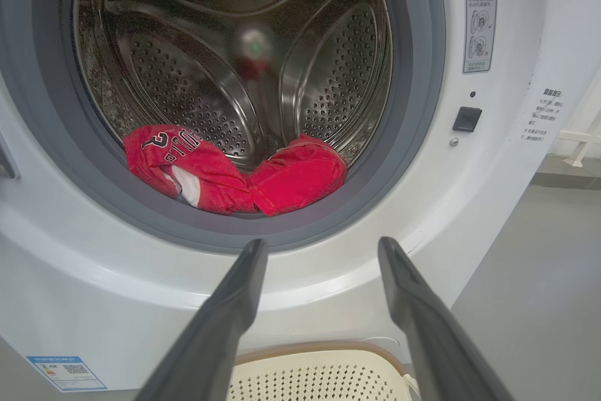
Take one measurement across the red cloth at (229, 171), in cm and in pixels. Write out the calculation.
Actual size ≈ 22.1 cm
Edges: (128, 164), (343, 180)
Size in the image = √((343 − 128)² + (180 − 164)²) = 216 px
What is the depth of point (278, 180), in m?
0.33
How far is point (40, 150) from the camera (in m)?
0.21
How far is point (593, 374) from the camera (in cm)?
52.7
